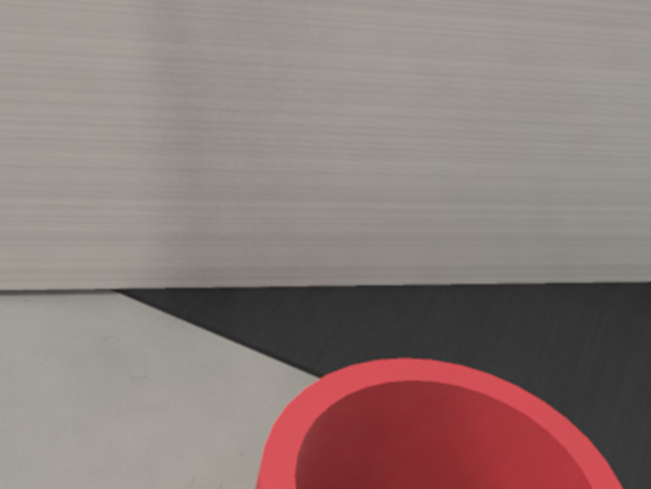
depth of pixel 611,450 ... 0.342 m
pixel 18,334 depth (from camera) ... 0.339 m
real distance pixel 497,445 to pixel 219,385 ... 0.093 m
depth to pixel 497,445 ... 0.292 m
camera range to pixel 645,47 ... 0.349 m
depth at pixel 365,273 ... 0.383 m
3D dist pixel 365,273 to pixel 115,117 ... 0.110 m
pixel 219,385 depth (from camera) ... 0.337 m
